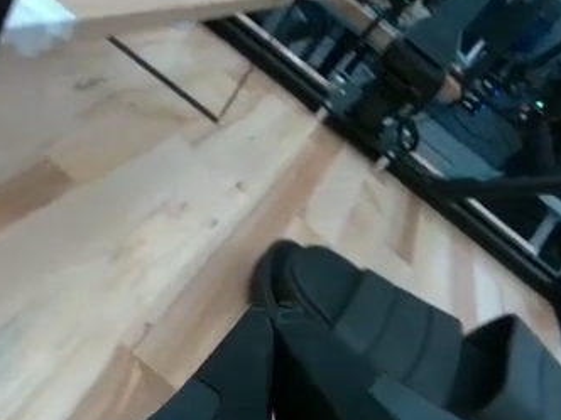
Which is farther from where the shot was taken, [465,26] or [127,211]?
[465,26]

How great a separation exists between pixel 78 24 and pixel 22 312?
15.0 cm

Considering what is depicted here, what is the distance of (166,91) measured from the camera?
0.546 meters

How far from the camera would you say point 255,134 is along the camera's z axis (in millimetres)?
606

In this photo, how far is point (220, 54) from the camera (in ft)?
2.401

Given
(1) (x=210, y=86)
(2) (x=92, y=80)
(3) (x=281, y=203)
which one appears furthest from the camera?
(1) (x=210, y=86)

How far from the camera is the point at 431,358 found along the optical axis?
0.350m

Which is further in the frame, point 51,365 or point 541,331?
point 541,331

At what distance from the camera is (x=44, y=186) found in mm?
334

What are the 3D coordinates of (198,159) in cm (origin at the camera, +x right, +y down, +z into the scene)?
(-7.4, -4.5, 48.4)

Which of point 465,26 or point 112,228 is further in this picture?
point 465,26

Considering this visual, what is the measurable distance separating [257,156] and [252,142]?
1.01 inches

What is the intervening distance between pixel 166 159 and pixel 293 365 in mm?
387

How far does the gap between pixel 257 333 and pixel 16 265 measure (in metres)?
0.231

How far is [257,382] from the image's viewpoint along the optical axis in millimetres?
72

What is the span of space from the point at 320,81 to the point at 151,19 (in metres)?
0.632

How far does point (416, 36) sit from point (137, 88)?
1.281ft

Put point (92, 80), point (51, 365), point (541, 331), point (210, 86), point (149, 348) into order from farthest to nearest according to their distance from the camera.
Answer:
1. point (541, 331)
2. point (210, 86)
3. point (92, 80)
4. point (149, 348)
5. point (51, 365)

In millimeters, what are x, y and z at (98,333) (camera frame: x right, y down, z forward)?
(-97, 66, 280)

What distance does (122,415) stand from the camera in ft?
0.830

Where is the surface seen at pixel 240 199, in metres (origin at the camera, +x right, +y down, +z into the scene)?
(-0.036, -0.009, 0.477)

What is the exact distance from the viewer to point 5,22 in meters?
0.144

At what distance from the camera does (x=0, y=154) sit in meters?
0.331
